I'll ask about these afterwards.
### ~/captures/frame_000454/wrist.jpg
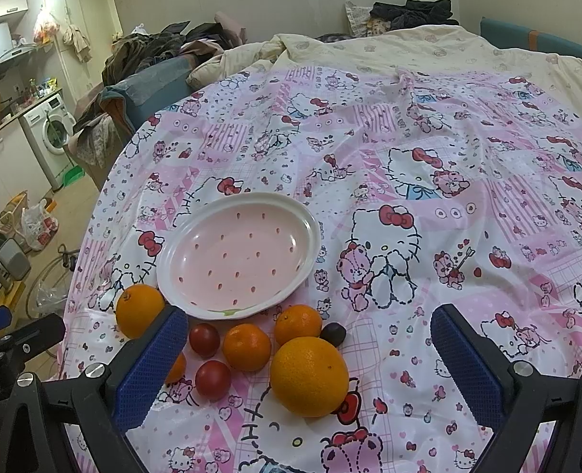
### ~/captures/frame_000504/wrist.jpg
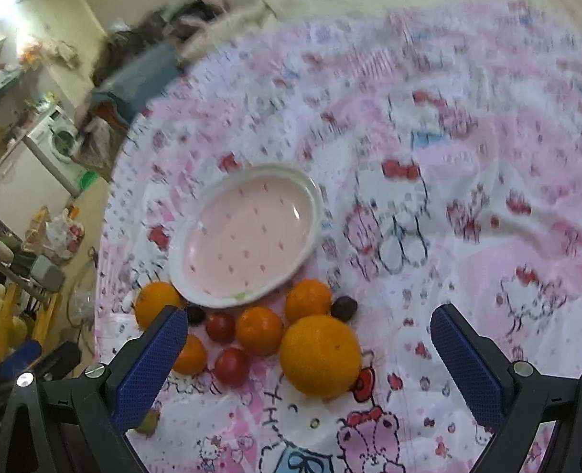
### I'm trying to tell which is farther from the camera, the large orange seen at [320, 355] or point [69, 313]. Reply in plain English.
It would be point [69, 313].

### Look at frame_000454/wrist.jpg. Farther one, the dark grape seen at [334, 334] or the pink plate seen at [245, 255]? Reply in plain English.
That would be the pink plate.

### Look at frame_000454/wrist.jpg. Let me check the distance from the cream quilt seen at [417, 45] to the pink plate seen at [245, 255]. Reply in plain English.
That's roughly 47.2 inches.

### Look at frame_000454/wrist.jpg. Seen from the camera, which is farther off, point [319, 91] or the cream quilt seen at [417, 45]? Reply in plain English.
The cream quilt seen at [417, 45] is deeper.

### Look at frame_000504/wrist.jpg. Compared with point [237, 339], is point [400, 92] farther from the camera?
yep

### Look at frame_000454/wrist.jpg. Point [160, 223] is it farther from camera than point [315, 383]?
yep

